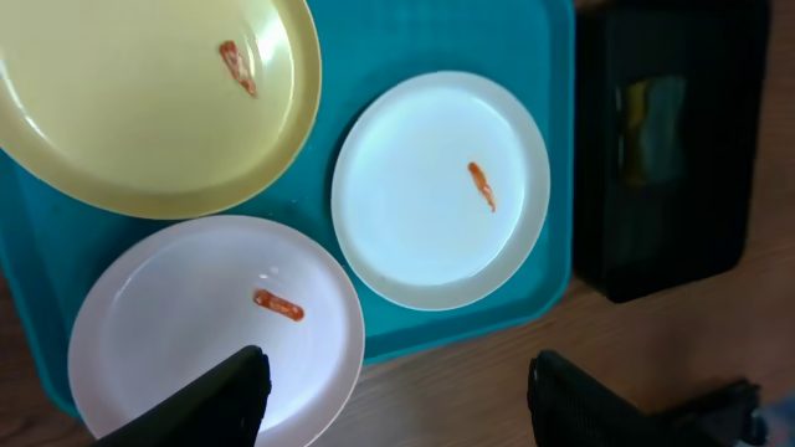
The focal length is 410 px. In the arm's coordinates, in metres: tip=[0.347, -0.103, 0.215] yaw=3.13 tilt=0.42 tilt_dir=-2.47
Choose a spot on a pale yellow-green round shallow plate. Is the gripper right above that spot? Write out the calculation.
Pale yellow-green round shallow plate: pixel (139, 123)
Going straight down, the gripper lands at: (299, 215)
Error right in the image ≈ -0.096 m
Error up in the image ≈ 0.064 m
Image right, in the arm's axes = (cos(yaw), sin(yaw)) = (cos(3.13), sin(3.13)) = (-1.000, 0.012)
Image up, in the arm's axes = (-sin(yaw), cos(yaw)) = (-0.012, -1.000)
Move = error right * image right + error up * image up = -0.096 * (-1.000, 0.012) + 0.064 * (-0.012, -1.000) = (0.095, -0.065) m
Goal = tip + move = (0.347, -0.103) + (0.095, -0.065) = (0.442, -0.168) m
Length of the move = sqrt(0.095^2 + (-0.065)^2) = 0.115 m
Lined up (within 0.02 m)? 0.115 >= 0.02, so no
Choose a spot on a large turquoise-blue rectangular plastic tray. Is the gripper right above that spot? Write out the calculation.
Large turquoise-blue rectangular plastic tray: pixel (390, 39)
Going straight down, the gripper lands at: (299, 215)
Error right in the image ≈ 0.070 m
Error up in the image ≈ 0.129 m
Image right, in the arm's axes = (cos(yaw), sin(yaw)) = (cos(3.13), sin(3.13)) = (-1.000, 0.012)
Image up, in the arm's axes = (-sin(yaw), cos(yaw)) = (-0.012, -1.000)
Move = error right * image right + error up * image up = 0.070 * (-1.000, 0.012) + 0.129 * (-0.012, -1.000) = (-0.072, -0.128) m
Goal = tip + move = (0.347, -0.103) + (-0.072, -0.128) = (0.275, -0.231) m
Length of the move = sqrt((-0.072)^2 + (-0.128)^2) = 0.147 m
Lined up (within 0.02 m)? 0.147 >= 0.02, so no
